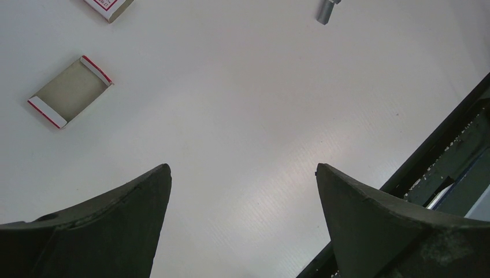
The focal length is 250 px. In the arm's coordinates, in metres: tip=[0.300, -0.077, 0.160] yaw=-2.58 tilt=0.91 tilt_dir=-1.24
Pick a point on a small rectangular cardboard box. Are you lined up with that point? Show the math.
Small rectangular cardboard box: at (78, 85)
Spot straight below the gripper: (208, 155)
Offset right in the picture ≈ -0.134 m
Offset up in the picture ≈ 0.075 m
Picture right, in the arm's axes = (cos(yaw), sin(yaw)) = (cos(-2.58), sin(-2.58)) = (-0.846, -0.533)
Picture up, in the arm's axes = (-sin(yaw), cos(yaw)) = (0.533, -0.846)
Move = offset right × picture right + offset up × picture up = -0.134 × (-0.846, -0.533) + 0.075 × (0.533, -0.846) = (0.153, 0.008) m
New position = tip + move = (0.300, -0.077) + (0.153, 0.008) = (0.453, -0.069) m
Distance to move = √(0.153² + 0.008²) = 0.153 m
Lined up (within 0.02 m)? 0.153 ≥ 0.02, so no
